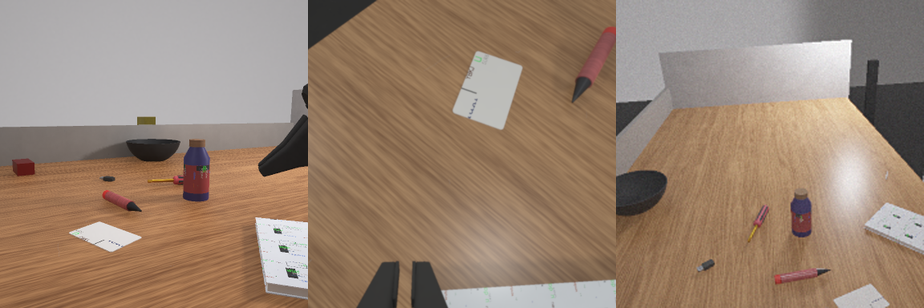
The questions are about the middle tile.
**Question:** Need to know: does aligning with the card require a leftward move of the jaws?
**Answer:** No.

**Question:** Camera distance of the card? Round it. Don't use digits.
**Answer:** Thirteen inches.

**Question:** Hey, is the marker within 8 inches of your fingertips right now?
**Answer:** No.

